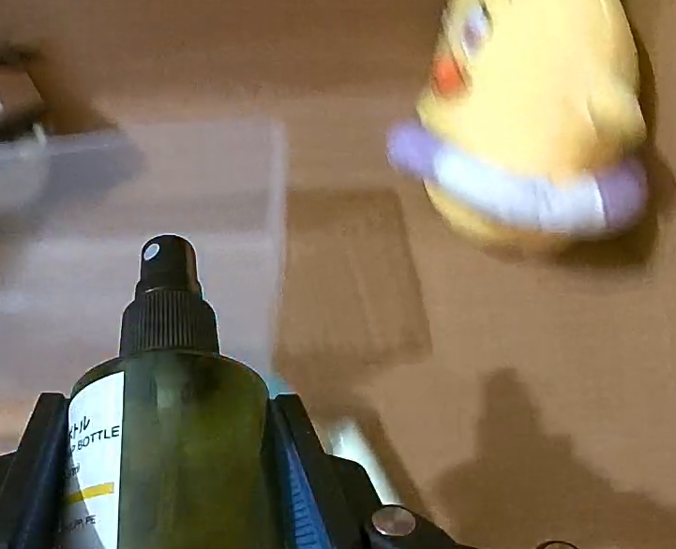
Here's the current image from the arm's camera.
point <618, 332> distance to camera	29.6 cm
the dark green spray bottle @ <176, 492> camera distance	8.3 cm
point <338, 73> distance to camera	41.6 cm
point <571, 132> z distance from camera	27.1 cm
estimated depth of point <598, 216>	26.7 cm
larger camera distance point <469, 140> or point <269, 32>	point <269, 32>
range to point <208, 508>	8.4 cm
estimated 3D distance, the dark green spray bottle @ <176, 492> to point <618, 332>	28.1 cm
